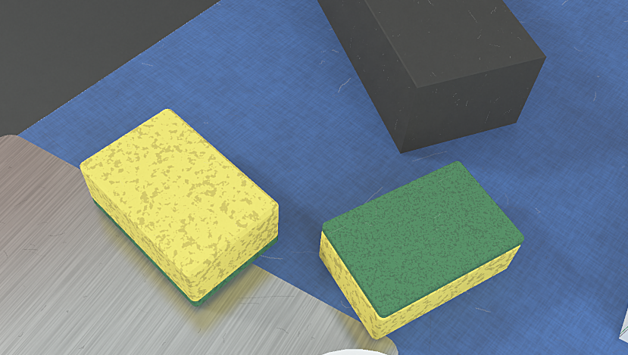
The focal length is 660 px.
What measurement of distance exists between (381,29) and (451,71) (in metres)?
0.054

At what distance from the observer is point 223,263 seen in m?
0.363

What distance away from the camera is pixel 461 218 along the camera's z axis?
0.376 meters

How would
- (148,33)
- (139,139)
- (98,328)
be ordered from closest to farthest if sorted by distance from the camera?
(98,328) < (139,139) < (148,33)

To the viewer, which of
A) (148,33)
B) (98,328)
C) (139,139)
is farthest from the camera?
(148,33)

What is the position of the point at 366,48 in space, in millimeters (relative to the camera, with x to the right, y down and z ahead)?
(36, -89, 456)

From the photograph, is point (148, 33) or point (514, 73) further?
point (148, 33)

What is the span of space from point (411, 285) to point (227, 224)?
104mm

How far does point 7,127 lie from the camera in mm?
1526

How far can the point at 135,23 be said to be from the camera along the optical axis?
1750 millimetres

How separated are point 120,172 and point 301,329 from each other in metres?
0.136

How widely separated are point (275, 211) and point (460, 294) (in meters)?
0.118

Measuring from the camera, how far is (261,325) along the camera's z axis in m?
0.371

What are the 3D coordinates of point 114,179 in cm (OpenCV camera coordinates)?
(-11.3, 0.1, 37.5)

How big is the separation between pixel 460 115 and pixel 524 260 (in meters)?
0.101

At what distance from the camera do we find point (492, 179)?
43.8 centimetres

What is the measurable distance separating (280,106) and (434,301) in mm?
178

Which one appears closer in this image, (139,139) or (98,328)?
(98,328)

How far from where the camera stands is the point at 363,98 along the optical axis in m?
0.475

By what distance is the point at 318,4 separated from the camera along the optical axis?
0.531 m

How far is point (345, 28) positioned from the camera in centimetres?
48.7

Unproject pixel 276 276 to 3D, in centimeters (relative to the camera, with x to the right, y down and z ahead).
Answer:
(-2.2, 5.8, 38.9)

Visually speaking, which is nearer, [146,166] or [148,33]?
[146,166]
